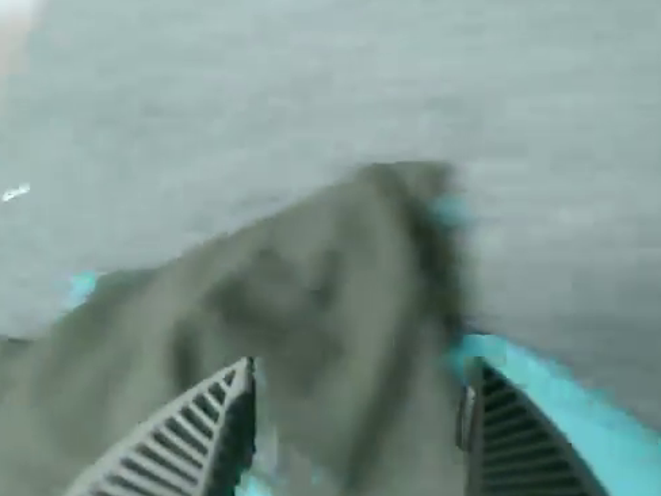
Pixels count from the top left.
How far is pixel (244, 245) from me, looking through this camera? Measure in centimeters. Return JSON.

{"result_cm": 29.4}

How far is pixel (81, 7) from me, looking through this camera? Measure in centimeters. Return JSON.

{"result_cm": 41.4}

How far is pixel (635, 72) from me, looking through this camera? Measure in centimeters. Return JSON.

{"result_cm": 29.0}

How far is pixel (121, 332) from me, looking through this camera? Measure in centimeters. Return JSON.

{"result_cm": 29.6}

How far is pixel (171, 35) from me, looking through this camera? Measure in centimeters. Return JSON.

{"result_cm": 38.3}

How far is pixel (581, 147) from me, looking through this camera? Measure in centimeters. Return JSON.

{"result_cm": 28.5}

